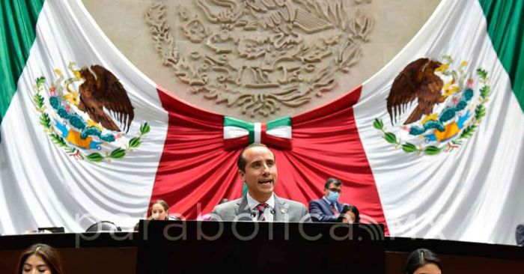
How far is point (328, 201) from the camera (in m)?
6.207
